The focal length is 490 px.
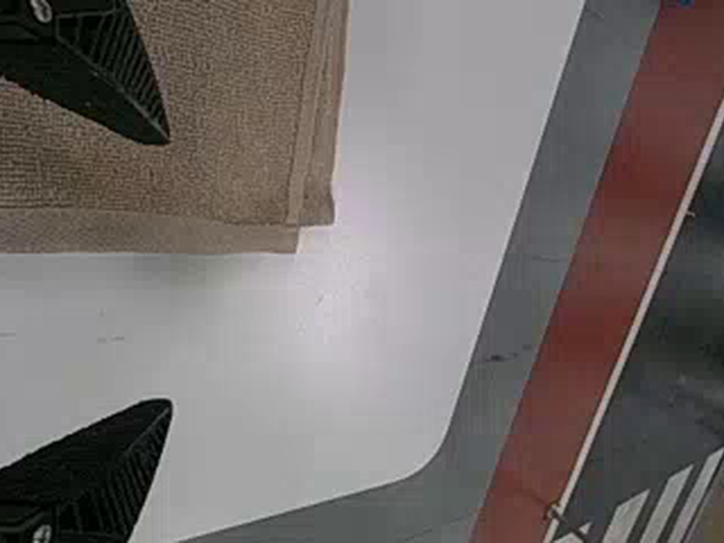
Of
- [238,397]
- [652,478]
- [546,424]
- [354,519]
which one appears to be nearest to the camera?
[238,397]

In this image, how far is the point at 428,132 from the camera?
299 millimetres

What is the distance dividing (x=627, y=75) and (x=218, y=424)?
201.6 centimetres

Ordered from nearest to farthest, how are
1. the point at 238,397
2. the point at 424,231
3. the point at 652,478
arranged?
the point at 238,397 → the point at 424,231 → the point at 652,478

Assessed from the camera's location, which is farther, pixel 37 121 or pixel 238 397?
pixel 238 397

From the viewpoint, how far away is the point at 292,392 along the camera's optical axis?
307mm

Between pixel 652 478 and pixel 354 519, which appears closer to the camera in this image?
pixel 354 519

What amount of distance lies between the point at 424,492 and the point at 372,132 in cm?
194.0

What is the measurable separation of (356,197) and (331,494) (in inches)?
8.65

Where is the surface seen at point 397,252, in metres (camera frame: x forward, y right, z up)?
(0.317, 0.023, 0.012)

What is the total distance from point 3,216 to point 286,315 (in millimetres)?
144

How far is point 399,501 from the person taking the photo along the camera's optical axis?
6.124 feet

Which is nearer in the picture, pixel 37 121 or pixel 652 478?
pixel 37 121

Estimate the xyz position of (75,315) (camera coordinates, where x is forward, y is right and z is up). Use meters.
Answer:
(0.220, -0.128, -0.020)

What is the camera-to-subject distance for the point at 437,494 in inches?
79.30

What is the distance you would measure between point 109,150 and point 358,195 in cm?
13.3

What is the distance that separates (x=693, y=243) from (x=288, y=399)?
3.07 meters

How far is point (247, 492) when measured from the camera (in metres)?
0.31

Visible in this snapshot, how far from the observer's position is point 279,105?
22.8 cm

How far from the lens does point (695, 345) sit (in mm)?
3340

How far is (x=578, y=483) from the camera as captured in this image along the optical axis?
292.4 cm

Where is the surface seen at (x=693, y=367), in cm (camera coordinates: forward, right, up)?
(349.0, 238.8, -69.3)

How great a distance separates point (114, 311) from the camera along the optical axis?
0.23 metres
